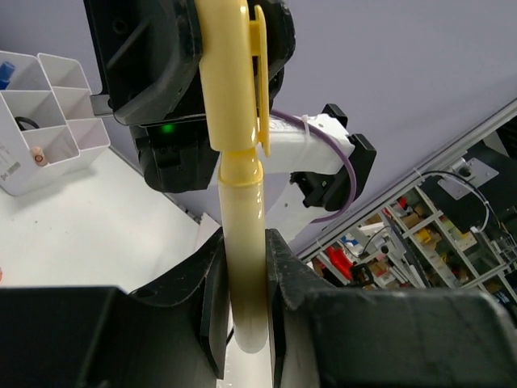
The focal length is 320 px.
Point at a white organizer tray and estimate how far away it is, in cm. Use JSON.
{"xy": [47, 92], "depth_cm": 48.5}
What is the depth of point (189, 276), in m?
0.086
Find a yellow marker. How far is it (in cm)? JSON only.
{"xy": [234, 38], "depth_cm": 8.0}
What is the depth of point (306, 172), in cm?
45.7
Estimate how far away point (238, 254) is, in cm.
10.7
